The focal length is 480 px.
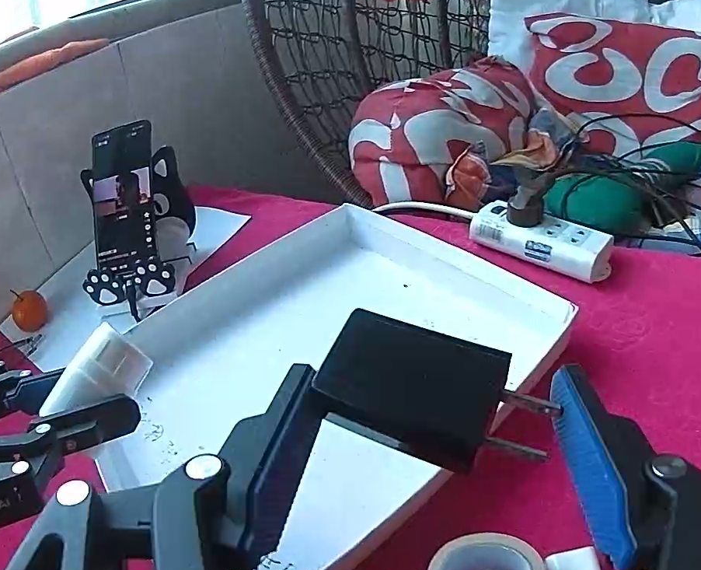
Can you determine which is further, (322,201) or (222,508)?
(322,201)

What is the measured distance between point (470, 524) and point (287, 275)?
279 millimetres

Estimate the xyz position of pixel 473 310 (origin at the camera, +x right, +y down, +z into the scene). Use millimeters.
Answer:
(97, 21, 371)

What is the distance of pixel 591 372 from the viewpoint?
0.991 feet

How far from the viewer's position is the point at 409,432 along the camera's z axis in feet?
0.346

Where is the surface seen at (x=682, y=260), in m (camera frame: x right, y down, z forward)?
(0.300, -0.017, 0.360)

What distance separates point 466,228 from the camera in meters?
0.466

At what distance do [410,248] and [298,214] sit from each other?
176 millimetres

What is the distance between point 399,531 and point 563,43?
76.4 cm

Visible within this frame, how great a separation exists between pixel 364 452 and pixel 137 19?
2.071 ft

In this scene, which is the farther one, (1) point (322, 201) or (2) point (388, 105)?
(1) point (322, 201)

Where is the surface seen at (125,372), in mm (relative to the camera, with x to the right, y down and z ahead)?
(-105, 41, 203)

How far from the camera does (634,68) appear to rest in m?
0.628

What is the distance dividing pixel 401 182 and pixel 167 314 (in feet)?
0.918

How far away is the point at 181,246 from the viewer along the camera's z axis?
19.20 inches

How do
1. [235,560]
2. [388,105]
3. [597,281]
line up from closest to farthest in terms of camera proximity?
1. [235,560]
2. [597,281]
3. [388,105]

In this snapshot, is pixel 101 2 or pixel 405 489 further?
pixel 101 2

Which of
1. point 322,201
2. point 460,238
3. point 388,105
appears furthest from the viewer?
point 322,201

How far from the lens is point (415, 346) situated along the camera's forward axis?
11.6cm

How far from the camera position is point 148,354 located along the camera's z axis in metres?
0.381

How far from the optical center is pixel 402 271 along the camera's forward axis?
1.407ft

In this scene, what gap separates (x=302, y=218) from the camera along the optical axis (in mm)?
535

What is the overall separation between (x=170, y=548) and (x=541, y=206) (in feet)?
1.327
